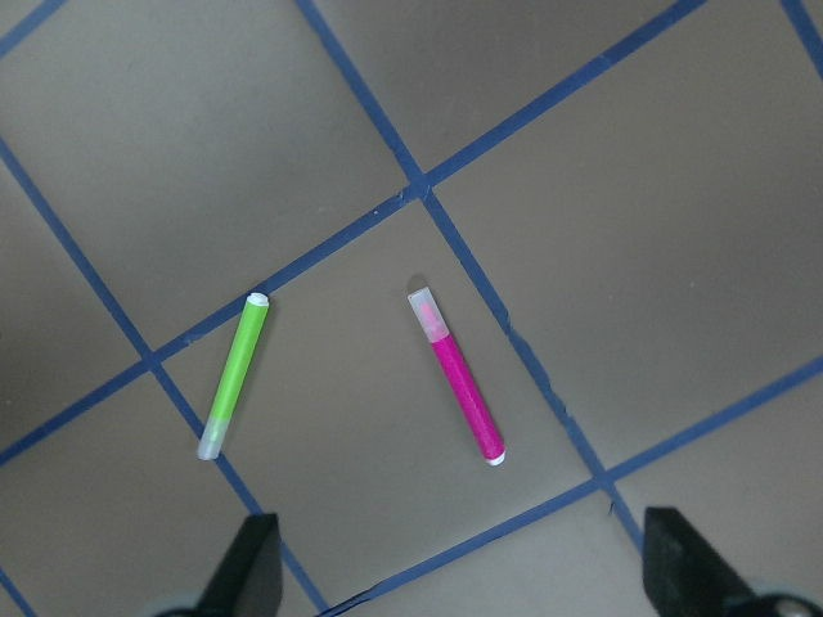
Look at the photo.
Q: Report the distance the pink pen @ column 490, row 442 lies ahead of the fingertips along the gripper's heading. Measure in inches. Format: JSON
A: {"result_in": 9.9}
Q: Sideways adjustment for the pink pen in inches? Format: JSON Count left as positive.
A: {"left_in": -1.6}
